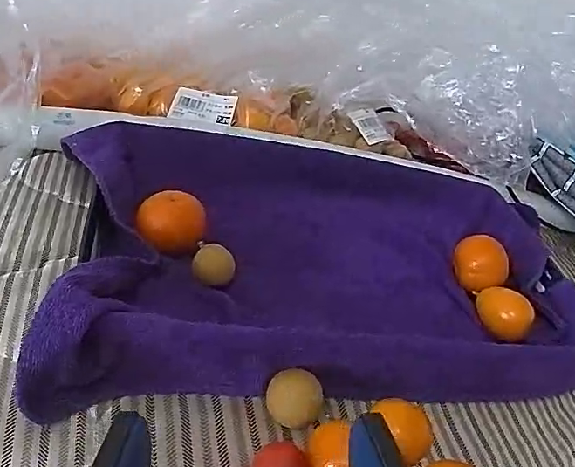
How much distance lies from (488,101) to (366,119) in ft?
0.41

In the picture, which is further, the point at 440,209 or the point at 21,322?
the point at 440,209

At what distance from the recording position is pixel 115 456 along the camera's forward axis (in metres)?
0.09

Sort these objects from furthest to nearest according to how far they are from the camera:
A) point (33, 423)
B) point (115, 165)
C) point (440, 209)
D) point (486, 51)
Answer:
1. point (486, 51)
2. point (440, 209)
3. point (115, 165)
4. point (33, 423)

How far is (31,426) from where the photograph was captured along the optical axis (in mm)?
202

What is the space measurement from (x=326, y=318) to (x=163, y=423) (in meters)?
0.12

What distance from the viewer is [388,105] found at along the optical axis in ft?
1.61

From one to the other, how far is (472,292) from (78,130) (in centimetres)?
31.1

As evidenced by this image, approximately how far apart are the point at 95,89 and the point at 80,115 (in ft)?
0.27

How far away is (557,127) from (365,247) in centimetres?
25.0

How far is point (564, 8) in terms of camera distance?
1.927 ft

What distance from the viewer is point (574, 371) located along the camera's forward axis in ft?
0.96

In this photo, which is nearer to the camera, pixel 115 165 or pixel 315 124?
pixel 115 165

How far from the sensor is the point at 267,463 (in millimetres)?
203

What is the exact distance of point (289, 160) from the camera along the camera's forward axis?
0.41 meters

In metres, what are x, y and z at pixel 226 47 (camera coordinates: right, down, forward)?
(-0.056, -0.178, 0.487)

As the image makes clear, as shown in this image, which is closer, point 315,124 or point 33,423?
point 33,423

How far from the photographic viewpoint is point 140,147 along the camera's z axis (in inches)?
14.56

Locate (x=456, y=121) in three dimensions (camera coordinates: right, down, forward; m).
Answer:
(0.165, -0.111, 0.499)

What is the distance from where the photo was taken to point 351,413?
0.840 ft

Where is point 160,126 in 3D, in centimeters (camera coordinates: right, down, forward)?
(-9.4, -8.2, 39.1)

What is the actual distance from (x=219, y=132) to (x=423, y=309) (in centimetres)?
19.8

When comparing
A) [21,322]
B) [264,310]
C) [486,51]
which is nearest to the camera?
[21,322]
